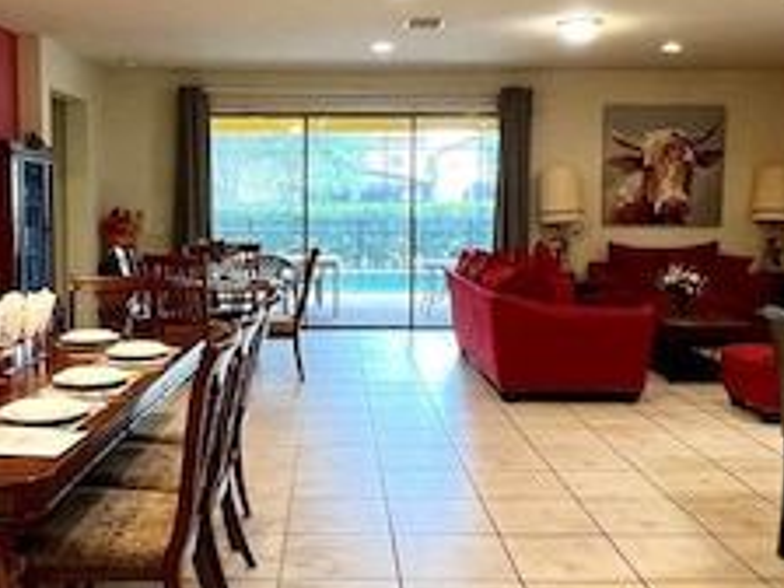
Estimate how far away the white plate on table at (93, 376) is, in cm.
274.0
